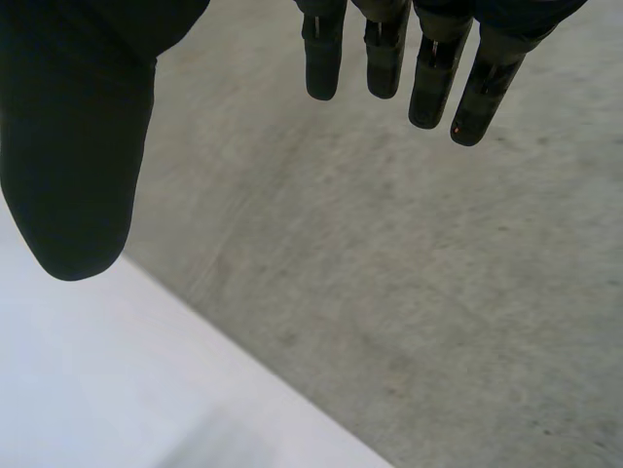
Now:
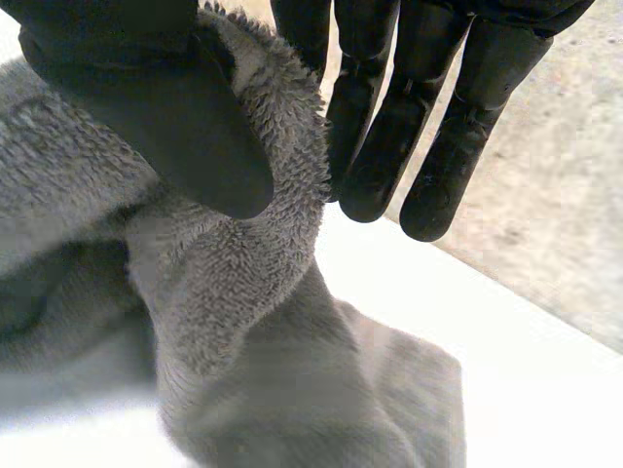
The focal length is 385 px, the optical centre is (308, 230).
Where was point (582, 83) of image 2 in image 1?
[340, 231]
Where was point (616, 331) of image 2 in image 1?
[354, 418]
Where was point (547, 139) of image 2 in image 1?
[317, 267]
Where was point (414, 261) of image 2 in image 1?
[200, 361]
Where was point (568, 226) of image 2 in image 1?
[327, 335]
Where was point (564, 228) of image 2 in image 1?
[324, 336]
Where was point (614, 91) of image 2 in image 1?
[358, 241]
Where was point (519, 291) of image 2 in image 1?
[292, 383]
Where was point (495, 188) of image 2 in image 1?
[280, 299]
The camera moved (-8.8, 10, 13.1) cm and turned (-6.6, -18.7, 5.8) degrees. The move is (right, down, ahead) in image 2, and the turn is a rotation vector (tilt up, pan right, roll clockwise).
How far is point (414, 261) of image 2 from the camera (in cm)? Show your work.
Same point in image 1: (200, 361)
Lens distortion: small
With the camera's turn undone = (200, 361) rotated by (6.6, 18.7, -5.8) degrees = (340, 313)
Parallax in x = 340 - 414 = -74 px
Pixels from centre = 340 - 308 = 32 px
Depth = (focal length * move right - pixels from centre * move ahead) / parallax = (385 * (-8.8) - 32 * 13.1) / (-74) = (-3388 - 419.2) / (-74) = -3807.2 / (-74) = 51.4 cm
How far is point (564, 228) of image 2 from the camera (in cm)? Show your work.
Same point in image 1: (324, 336)
Lens distortion: small
With the camera's turn undone = (324, 336) rotated by (6.6, 18.7, -5.8) degrees = (463, 286)
Parallax in x = 463 - 564 = -101 px
Pixels from centre = 463 - 308 = 155 px
Depth = (focal length * move right - pixels from centre * move ahead) / parallax = (385 * (-8.8) - 155 * 13.1) / (-101) = (-3388 - 2030.5) / (-101) = -5418.5 / (-101) = 53.6 cm
